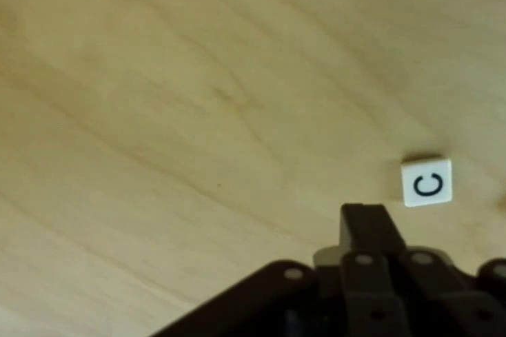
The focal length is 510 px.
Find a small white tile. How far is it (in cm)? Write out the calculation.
Position in the image: (427, 175)
Opposite edges: (402, 185), (452, 179)
Apparent span = √((452 - 402)² + (185 - 179)²) = 50 px
Physical span ≈ 1.9 cm
Depth = focal length · physical span / apparent span = 510 · 1.9 / 50 = 19.4 cm
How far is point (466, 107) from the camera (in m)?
0.190
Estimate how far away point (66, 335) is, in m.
0.243
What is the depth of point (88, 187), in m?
0.208
